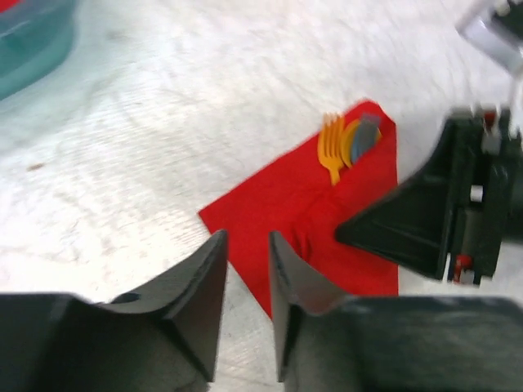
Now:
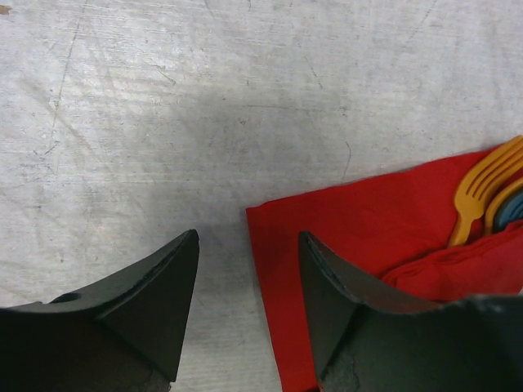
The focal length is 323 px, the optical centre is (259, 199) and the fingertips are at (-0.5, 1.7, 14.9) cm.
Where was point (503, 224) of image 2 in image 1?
[356, 162]
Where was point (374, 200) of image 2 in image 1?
[272, 179]
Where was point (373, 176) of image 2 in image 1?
[265, 166]
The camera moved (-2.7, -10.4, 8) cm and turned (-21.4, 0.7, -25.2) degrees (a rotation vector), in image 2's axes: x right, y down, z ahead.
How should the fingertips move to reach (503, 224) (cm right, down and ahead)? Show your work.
Match in image 1: (356, 162)
Lens distortion: small
Corrected for the turn = (356, 162) rotated by (21.4, -0.7, 25.2) degrees = (395, 84)
Disparity in y = 84 - 224 = -140 px
Pixels from centre = 84 - 199 = -115 px
Depth = (focal length · move down - pixels from centre · move ahead) / disparity = (323 · (-10.4) - (-115) · 8) / (-140) = (-3359.2 - (-920)) / (-140) = -2439.2 / (-140) = 17.4 cm
Right of the camera ≈ 13.4 cm
Down from the camera ≈ 1.4 cm
Offset = (right, down, depth) - fingertips = (13.4, 1.4, 17.4) - (-0.5, 1.7, 14.9) = (13.9, -0.3, 2.5) cm
Between the fingers? no
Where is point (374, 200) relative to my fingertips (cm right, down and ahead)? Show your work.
Match in image 1: (272, 179)
Lens distortion: small
Corrected for the turn = (272, 179) rotated by (21.4, -0.7, 25.2) degrees = (305, 61)
Disparity in y = 61 - 200 = -139 px
Pixels from centre = 61 - 199 = -138 px
Depth = (focal length · move down - pixels from centre · move ahead) / disparity = (323 · (-10.4) - (-138) · 8) / (-139) = (-3359.2 - (-1104)) / (-139) = -2255.2 / (-139) = 16.2 cm
Right of the camera = (x - centre x) · depth / focal length = (374 - 259) · 16.2 / 323 = 5.8 cm
Down from the camera = (y - centre y) · depth / focal length = (200 - 199) · 16.2 / 323 = 0.1 cm
Offset = (right, down, depth) - fingertips = (5.8, 0.1, 16.2) - (-0.5, 1.7, 14.9) = (6.3, -1.6, 1.3) cm
Between the fingers? no
